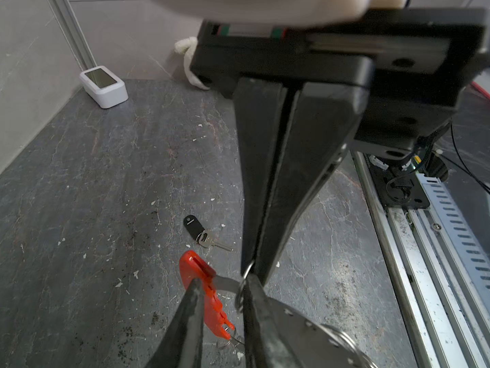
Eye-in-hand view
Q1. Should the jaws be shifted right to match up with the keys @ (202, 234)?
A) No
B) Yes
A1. A

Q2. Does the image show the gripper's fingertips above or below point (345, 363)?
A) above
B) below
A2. A

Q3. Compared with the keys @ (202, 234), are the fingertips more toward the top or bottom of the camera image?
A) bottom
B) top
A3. A

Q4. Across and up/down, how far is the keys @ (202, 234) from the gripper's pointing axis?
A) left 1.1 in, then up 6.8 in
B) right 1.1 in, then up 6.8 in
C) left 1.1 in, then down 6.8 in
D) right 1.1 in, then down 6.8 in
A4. C

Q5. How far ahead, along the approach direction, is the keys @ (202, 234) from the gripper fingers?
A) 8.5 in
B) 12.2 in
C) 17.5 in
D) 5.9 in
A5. A

